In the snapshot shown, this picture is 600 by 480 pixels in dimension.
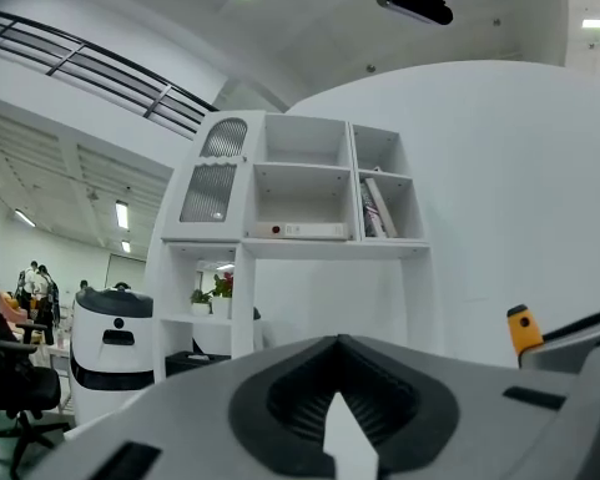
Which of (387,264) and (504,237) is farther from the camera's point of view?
(387,264)

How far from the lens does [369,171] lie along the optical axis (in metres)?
0.721

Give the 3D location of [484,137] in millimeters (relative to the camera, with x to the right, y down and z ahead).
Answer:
(1020, -614, 684)

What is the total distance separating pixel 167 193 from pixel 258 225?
5.610ft

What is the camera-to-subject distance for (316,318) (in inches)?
47.82

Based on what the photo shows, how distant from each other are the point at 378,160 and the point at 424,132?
41.6cm

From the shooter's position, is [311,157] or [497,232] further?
[311,157]

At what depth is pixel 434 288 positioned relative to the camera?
0.570 metres

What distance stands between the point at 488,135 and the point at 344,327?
1453mm

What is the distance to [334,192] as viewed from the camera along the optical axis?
87.4 cm

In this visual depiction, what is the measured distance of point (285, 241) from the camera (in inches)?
24.40

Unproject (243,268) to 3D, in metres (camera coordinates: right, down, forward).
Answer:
(-0.191, 0.096, 0.634)

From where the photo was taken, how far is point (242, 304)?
60.3 cm

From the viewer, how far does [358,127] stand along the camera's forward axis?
2.724 feet

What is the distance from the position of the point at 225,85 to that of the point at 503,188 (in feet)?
14.935

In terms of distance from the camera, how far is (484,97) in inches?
26.97
